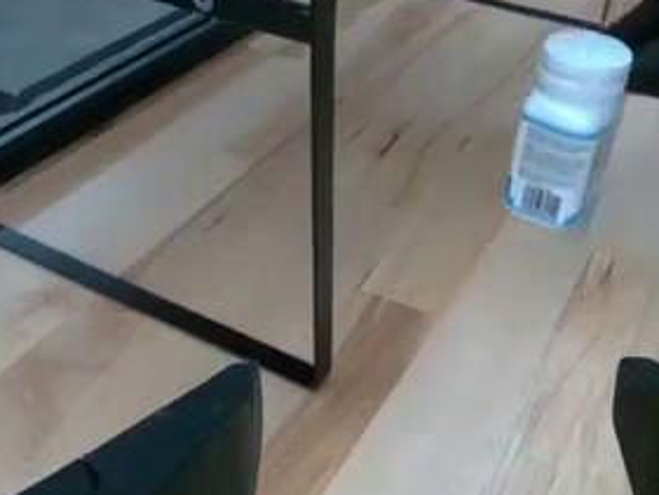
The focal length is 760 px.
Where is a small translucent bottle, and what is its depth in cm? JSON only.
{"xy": [573, 106], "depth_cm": 32.8}
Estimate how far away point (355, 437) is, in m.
0.27
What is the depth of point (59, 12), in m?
2.52
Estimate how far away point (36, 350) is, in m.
0.30
